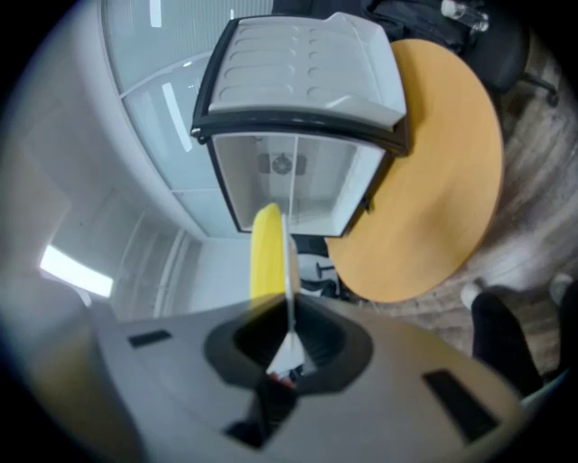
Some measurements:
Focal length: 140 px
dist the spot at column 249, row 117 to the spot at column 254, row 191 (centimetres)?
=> 42.8
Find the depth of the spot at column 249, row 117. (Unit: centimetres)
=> 19.4
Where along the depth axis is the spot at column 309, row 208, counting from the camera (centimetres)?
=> 61.1
